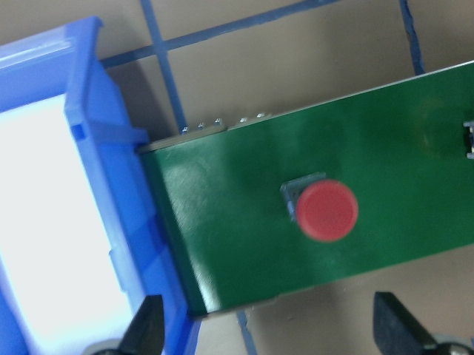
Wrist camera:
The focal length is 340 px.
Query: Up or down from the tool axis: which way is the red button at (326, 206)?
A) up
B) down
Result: A
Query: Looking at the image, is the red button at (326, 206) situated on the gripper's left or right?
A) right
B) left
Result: A
